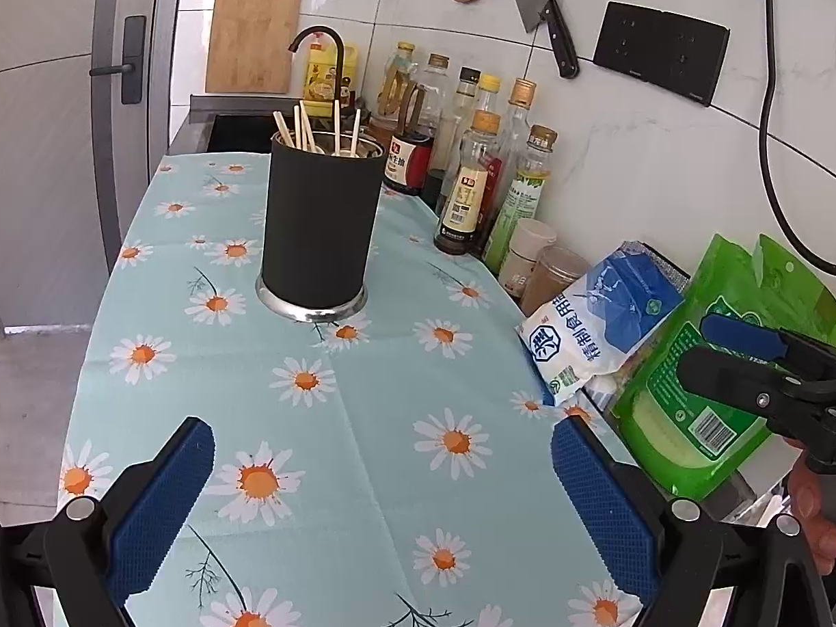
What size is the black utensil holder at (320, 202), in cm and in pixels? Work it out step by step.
Actual span ≈ 19.3 cm
Edge pixels: (309, 321), (331, 133)
Apparent span = sqrt((331 - 309)^2 + (321 - 133)^2) = 189 px
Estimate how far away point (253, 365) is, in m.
0.35
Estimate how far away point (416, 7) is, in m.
0.83
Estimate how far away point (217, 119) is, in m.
1.05
